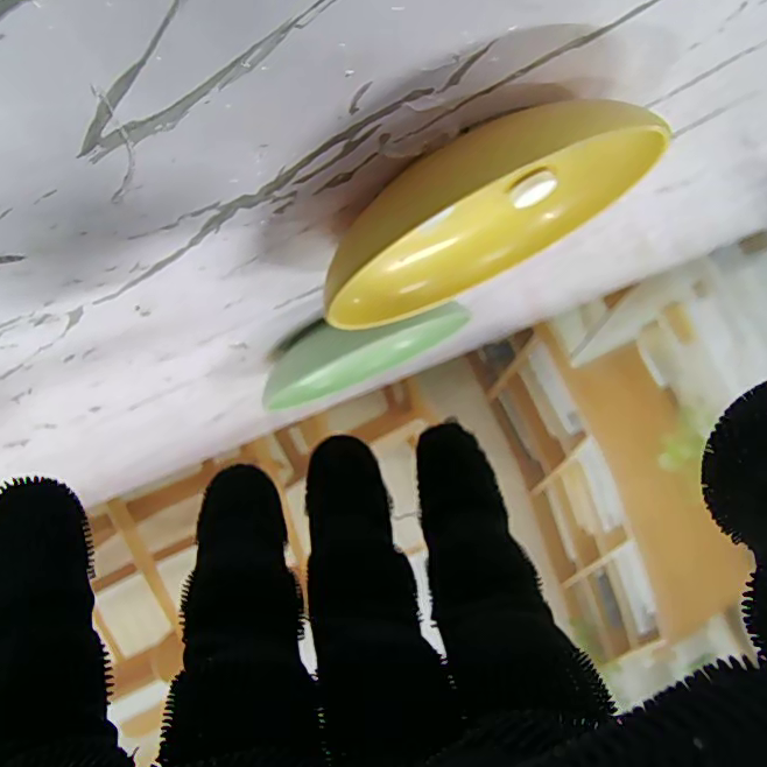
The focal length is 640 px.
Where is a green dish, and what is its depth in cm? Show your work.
Location: (332, 357)
Edge pixels: (266, 385), (452, 303)
Size in pixels = sqrt((452 - 266)^2 + (385 - 303)^2) = 203 px
Real size ≈ 8.1 cm
Depth = focal length * real size / size in pixels = 640 * 8.1 / 203 = 25.5 cm
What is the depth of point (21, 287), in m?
0.124
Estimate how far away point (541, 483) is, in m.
0.695
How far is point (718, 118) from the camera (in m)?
0.217
